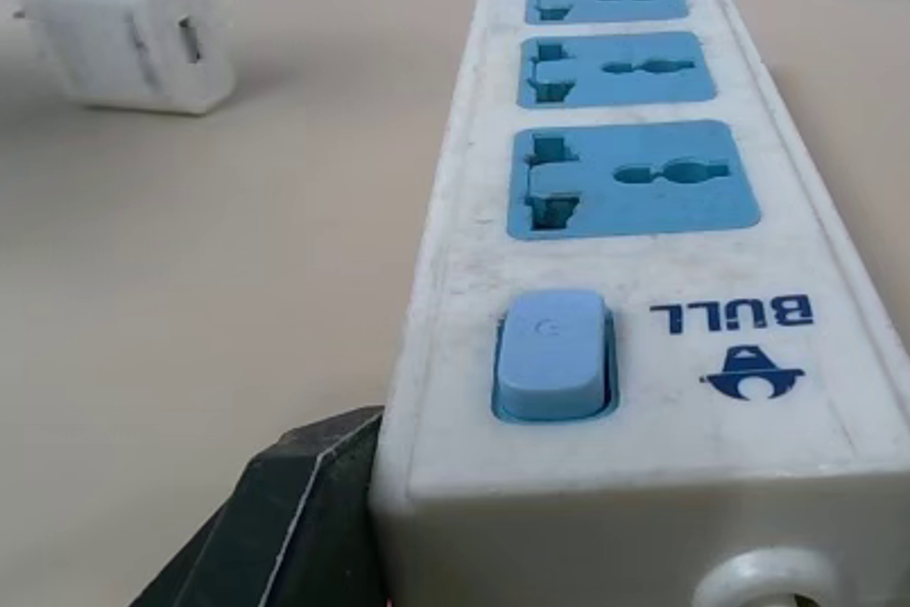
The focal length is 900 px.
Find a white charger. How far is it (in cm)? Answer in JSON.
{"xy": [130, 30], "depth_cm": 22.2}
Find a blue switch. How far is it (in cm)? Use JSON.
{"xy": [553, 358], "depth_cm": 8.8}
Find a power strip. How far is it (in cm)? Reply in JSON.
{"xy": [664, 420], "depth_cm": 8.6}
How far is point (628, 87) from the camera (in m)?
0.150
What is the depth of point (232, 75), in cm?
24.9
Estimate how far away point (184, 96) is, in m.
0.236
